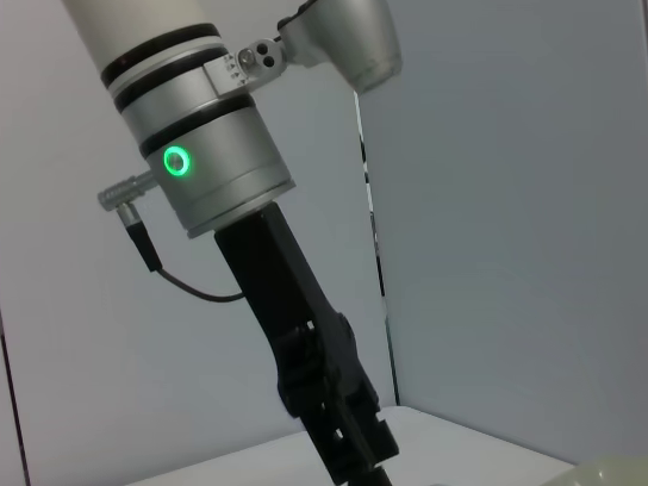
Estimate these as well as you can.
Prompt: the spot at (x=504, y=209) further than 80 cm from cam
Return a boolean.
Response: false

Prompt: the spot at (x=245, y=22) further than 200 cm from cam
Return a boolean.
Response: false

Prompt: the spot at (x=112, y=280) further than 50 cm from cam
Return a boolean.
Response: true

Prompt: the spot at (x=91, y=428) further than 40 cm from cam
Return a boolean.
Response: true

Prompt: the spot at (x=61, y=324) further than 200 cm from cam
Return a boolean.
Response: false

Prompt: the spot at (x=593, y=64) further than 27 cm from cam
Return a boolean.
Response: true

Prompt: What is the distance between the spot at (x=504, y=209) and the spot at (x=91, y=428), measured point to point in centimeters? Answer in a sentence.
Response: The direct distance between the spot at (x=504, y=209) and the spot at (x=91, y=428) works out to 45.1 cm.

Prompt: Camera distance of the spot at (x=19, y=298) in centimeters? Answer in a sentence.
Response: In this image, the depth of the spot at (x=19, y=298) is roughly 69.6 cm.

